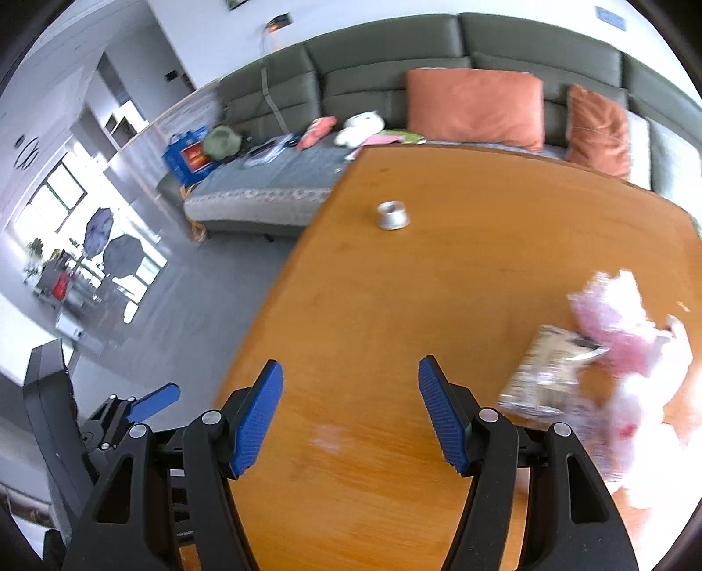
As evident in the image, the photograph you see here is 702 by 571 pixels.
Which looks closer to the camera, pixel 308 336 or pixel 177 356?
pixel 308 336

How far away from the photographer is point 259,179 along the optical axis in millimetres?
1077

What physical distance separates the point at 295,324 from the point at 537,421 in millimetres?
259

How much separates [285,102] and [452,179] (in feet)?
4.287

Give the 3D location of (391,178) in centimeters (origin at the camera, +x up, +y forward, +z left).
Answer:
(18.6, 39.2, -6.2)

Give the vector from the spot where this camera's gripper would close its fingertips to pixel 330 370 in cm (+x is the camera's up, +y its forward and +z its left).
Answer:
(-3.5, 12.6, 2.2)

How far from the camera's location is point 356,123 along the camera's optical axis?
968mm

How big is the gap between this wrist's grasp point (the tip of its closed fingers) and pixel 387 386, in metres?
0.116

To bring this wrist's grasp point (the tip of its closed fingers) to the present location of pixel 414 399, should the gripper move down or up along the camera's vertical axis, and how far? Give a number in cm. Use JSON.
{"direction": "down", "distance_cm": 5.3}

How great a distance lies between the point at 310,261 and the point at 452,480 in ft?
0.954

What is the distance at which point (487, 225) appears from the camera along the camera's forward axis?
0.294m

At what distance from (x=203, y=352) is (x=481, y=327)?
133.4 centimetres

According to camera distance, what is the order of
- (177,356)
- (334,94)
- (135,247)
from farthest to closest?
1. (135,247)
2. (177,356)
3. (334,94)

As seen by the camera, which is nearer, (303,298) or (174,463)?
(174,463)

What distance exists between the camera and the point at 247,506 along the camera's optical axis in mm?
193

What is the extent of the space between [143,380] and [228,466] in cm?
178.8

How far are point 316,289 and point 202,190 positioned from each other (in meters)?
1.378

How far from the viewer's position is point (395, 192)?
0.370 meters

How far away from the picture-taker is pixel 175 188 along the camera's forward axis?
1.332m

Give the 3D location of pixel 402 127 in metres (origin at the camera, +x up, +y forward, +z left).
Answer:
(0.729, 0.982, -0.221)

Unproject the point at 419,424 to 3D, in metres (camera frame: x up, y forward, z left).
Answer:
(-0.108, 0.206, -0.057)

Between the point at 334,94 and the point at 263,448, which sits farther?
the point at 334,94

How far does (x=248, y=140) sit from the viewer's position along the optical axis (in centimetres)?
137.2

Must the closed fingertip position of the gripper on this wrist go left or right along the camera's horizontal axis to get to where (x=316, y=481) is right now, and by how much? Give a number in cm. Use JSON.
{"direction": "left", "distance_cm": 3.2}

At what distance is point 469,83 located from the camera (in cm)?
68.9

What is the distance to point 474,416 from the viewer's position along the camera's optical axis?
0.240ft

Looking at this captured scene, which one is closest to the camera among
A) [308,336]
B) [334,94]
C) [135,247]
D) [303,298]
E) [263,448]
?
[263,448]
